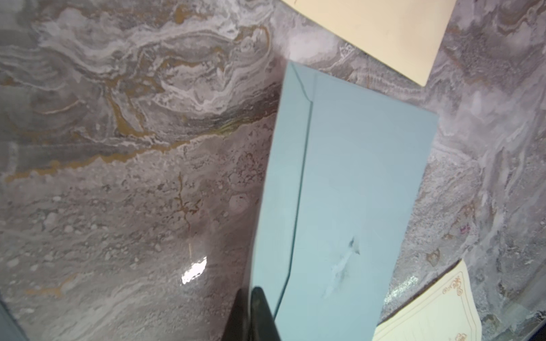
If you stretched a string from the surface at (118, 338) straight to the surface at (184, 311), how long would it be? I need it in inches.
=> 1.3 inches.
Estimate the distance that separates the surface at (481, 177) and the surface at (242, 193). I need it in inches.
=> 7.5 inches.
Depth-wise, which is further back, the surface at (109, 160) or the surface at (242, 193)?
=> The surface at (242, 193).
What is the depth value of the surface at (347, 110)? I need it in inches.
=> 5.2 inches.
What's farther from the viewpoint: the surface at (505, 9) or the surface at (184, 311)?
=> The surface at (505, 9).
